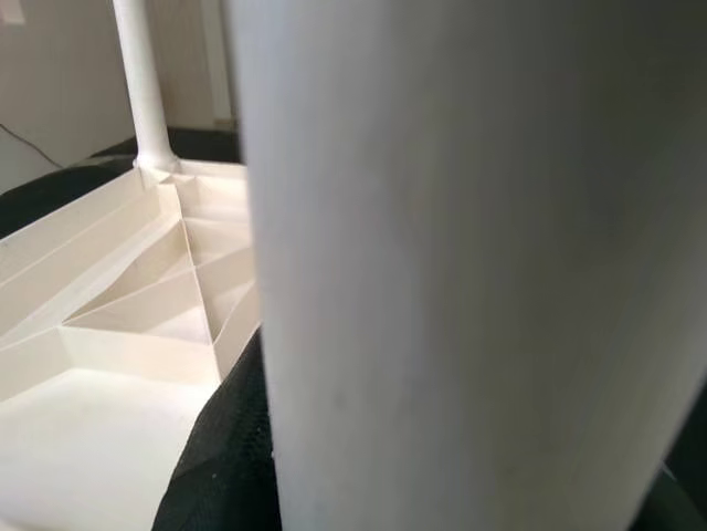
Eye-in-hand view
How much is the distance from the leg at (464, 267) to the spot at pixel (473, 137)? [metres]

Just about 0.014 meters.

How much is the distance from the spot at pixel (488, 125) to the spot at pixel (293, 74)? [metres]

Just about 0.023 meters.

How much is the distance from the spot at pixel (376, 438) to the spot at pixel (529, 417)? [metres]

Just about 0.021 meters.

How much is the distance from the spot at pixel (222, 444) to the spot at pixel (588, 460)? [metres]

Just about 0.051 meters.

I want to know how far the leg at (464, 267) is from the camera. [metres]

It's about 0.052 meters away.

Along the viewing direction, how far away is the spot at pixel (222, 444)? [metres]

0.063 meters from the camera.

